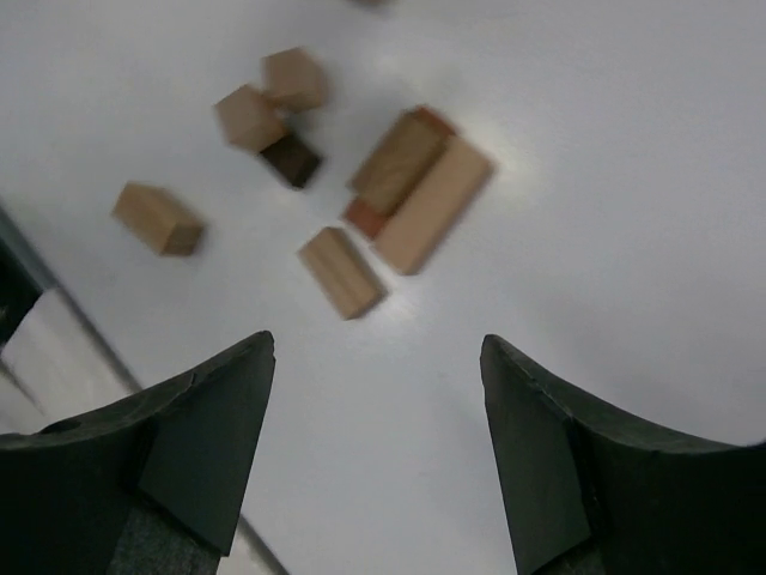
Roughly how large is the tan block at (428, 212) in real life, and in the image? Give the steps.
Actual size ≈ 8.7 cm
Endpoints: (390, 263), (476, 150)
Size in the image = sqrt((476 - 390)^2 + (263 - 150)^2) = 142 px
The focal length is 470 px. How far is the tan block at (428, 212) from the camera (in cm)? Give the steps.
Depth = focal length * actual size / size in the image = 470 * 8.7 / 142 = 28.8 cm
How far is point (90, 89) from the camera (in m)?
0.41
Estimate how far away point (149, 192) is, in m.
0.36
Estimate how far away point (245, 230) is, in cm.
35.5
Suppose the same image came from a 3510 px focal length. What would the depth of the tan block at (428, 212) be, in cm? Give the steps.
Depth = focal length * actual size / size in the image = 3510 * 8.7 / 142 = 215.0 cm
